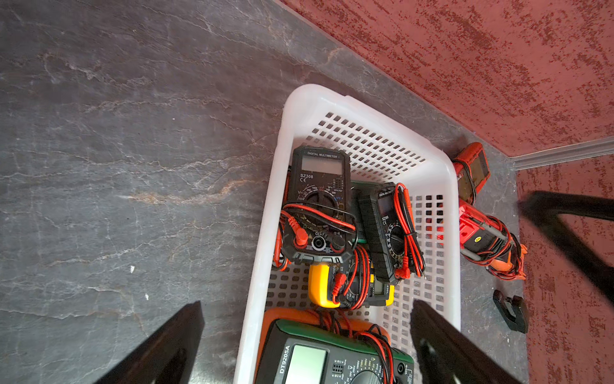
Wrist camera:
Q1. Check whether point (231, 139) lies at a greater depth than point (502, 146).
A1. No

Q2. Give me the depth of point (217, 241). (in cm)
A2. 24.5 cm

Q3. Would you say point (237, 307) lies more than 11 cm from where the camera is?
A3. Yes

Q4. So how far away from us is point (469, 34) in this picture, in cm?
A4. 35.1 cm

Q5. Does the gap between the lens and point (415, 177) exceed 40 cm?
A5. No

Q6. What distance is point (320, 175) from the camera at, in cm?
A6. 22.6 cm

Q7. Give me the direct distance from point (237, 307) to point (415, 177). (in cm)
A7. 28.5 cm

